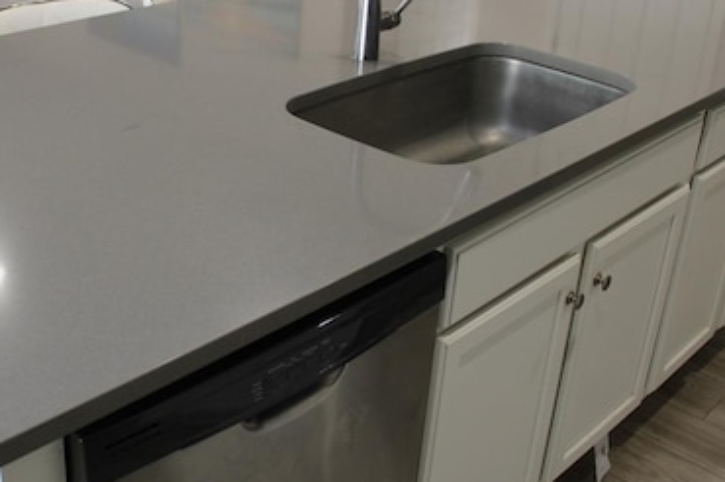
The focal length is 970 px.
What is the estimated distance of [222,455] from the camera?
116 centimetres

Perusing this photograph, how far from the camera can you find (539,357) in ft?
6.03

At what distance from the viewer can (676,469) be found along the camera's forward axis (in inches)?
97.3

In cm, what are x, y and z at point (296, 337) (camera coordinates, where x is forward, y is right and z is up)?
(119, -8, -12)

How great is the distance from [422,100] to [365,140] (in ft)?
0.64

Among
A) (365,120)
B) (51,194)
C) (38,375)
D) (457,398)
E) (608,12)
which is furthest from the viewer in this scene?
(608,12)

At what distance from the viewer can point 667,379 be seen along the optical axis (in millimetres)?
2657

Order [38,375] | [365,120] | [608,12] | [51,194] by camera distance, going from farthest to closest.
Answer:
1. [608,12]
2. [365,120]
3. [51,194]
4. [38,375]

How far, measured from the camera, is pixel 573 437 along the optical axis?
6.95ft

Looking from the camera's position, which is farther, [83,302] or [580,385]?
[580,385]

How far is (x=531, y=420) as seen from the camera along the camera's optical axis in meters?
1.91

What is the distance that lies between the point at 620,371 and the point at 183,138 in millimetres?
1182

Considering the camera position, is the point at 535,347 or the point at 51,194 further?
the point at 535,347

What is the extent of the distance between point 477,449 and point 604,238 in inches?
18.7

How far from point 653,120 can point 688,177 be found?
40 cm

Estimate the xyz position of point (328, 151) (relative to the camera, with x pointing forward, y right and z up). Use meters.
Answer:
(1.54, -0.06, 0.14)

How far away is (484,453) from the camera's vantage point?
1.81m

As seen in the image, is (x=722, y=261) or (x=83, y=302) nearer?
(x=83, y=302)

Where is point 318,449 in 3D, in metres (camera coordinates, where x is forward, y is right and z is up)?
(1.34, -0.06, -0.29)

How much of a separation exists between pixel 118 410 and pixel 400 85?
118 cm

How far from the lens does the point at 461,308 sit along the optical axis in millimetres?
1542

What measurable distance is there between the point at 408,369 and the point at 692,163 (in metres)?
1.03

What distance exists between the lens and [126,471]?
1.04 metres
